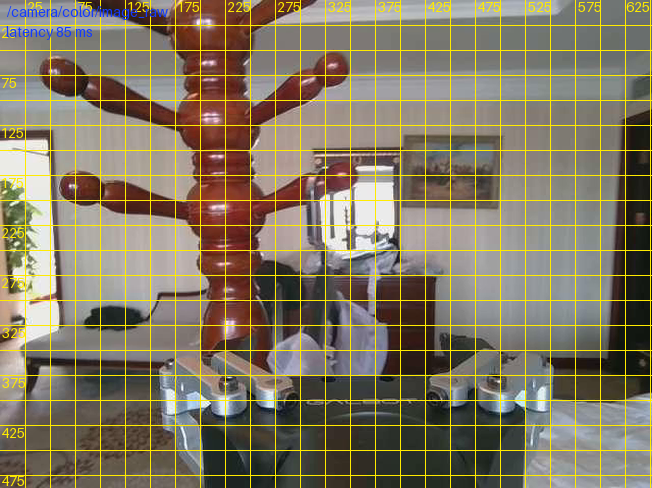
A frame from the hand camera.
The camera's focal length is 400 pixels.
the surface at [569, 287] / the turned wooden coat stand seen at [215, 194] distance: 12.4 ft
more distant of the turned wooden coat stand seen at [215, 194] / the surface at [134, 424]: the surface at [134, 424]
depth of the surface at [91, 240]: 12.1 ft
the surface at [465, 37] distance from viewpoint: 8.8 ft
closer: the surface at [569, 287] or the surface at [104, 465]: the surface at [104, 465]
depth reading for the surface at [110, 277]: 12.1 ft
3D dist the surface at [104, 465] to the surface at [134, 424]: 1.4 ft
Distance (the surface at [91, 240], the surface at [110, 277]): 1.3 ft
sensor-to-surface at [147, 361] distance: 9.7 ft
